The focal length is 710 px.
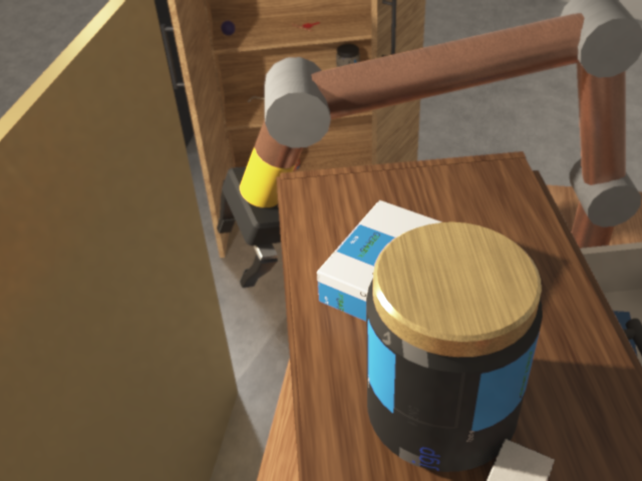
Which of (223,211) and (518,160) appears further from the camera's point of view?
(223,211)

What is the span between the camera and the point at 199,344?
1394 mm

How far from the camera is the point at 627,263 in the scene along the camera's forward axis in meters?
0.684

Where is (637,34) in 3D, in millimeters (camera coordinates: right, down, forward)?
(307, -200, 681)

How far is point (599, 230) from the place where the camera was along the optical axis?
869 mm

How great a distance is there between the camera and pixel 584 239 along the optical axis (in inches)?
34.93

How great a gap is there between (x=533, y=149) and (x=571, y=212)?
4.467 feet

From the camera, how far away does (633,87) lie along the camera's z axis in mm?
2636

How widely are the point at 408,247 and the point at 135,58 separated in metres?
0.766

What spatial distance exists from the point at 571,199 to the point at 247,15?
50.00 inches

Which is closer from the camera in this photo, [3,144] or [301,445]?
[301,445]

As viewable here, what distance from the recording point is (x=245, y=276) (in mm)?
853

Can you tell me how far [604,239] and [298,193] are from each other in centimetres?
47.9

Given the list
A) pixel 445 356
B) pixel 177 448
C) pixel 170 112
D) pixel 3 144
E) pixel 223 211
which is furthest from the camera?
pixel 177 448

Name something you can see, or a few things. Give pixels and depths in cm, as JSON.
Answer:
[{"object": "jar", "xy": [449, 344], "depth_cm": 32.0}]

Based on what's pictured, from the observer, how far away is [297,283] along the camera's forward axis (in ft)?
1.664

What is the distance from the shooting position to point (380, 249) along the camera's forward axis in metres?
0.485

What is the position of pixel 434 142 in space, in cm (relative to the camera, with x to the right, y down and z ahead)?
(39.1, -33.6, 243.1)
